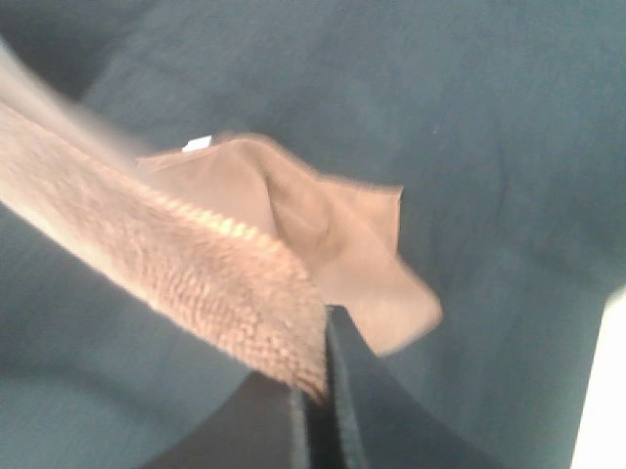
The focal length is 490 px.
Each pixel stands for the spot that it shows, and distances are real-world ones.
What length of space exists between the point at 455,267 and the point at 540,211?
0.331 ft

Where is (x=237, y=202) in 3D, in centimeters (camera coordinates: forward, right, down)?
(49.6, -7.7, -1.5)

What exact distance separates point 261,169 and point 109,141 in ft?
0.58

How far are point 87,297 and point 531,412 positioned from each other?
0.42 m

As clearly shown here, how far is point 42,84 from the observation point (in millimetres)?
574

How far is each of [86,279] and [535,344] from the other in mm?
432

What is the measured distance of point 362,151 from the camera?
1.691 feet

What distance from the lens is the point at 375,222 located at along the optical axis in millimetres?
490

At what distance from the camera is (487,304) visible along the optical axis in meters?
0.46

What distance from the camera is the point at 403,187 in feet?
1.64

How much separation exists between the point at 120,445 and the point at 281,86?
1.283ft

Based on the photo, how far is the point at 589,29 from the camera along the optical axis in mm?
537

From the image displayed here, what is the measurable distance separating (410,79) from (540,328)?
28.6 centimetres

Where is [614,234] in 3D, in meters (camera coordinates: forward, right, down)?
(0.466, 0.284, 0.015)

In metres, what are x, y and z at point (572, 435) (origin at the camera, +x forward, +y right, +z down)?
(0.416, 0.219, 0.184)

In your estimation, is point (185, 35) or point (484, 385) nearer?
point (484, 385)

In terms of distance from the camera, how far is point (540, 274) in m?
0.46

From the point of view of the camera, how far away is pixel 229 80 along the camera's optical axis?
1.826 feet

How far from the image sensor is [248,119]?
21.20 inches
